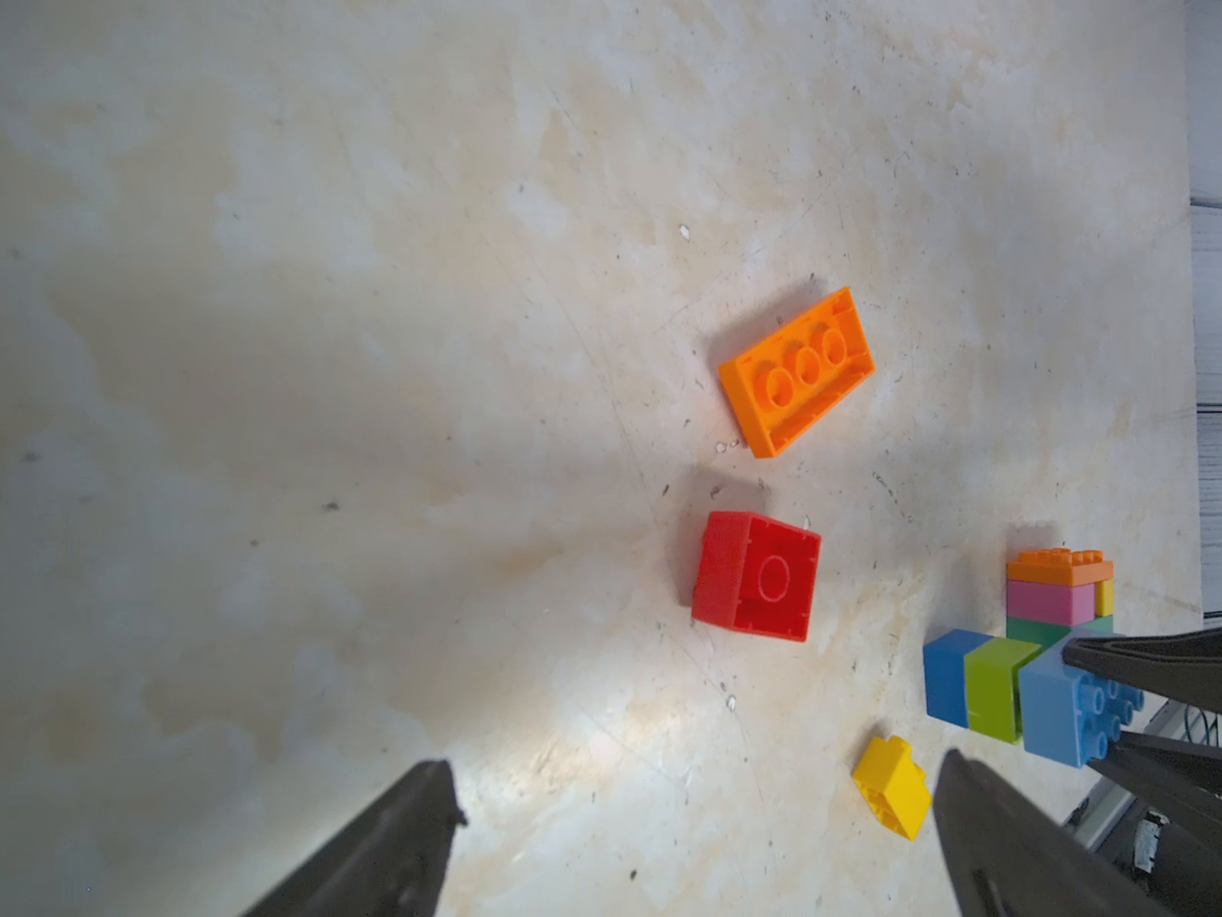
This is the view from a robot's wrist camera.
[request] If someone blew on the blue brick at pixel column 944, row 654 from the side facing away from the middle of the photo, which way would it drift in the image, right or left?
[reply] left
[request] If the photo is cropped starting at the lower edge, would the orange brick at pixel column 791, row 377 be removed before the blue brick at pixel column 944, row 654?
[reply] no
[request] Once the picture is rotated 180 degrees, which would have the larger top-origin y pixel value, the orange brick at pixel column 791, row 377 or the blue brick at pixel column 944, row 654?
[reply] the orange brick
